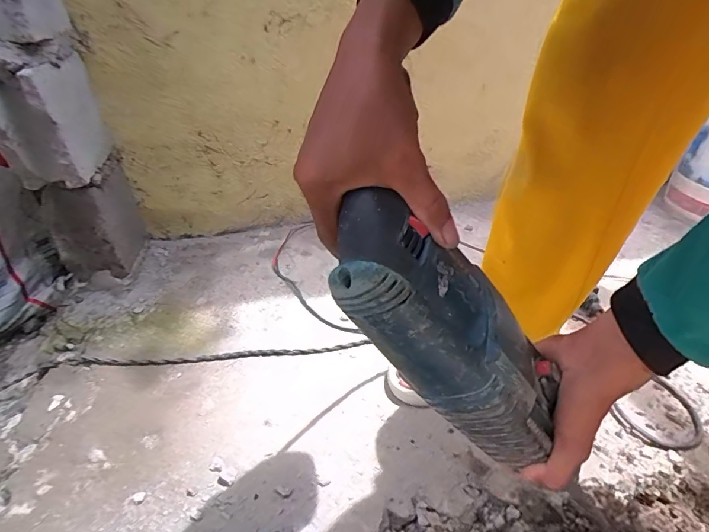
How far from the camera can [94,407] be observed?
2.168 ft

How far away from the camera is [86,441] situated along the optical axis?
0.605 metres

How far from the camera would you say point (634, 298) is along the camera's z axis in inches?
12.61

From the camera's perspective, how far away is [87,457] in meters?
0.585

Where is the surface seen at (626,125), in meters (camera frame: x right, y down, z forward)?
(0.258, -0.132, 0.408)

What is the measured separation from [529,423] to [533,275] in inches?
10.37

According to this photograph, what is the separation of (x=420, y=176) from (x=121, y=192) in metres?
0.858

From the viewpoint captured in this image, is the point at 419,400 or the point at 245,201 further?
the point at 245,201

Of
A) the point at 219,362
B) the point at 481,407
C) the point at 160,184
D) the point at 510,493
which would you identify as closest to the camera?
the point at 481,407

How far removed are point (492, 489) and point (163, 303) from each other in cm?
68.4

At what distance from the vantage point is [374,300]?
0.796ft

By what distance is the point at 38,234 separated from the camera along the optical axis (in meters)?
1.036

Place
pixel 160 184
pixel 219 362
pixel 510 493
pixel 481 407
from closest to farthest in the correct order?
pixel 481 407 < pixel 510 493 < pixel 219 362 < pixel 160 184

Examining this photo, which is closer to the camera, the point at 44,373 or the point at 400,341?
the point at 400,341

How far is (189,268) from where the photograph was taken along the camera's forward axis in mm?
966

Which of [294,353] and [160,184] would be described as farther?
[160,184]

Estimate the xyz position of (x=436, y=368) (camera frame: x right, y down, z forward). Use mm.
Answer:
(52, 65, 274)

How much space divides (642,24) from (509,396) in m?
0.322

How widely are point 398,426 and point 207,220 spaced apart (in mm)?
693

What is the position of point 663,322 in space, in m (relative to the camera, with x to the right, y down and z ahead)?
(0.203, 0.037, 0.283)

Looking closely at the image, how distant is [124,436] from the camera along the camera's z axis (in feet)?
2.015

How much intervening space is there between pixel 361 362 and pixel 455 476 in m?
0.231

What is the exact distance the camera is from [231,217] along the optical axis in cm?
107.1
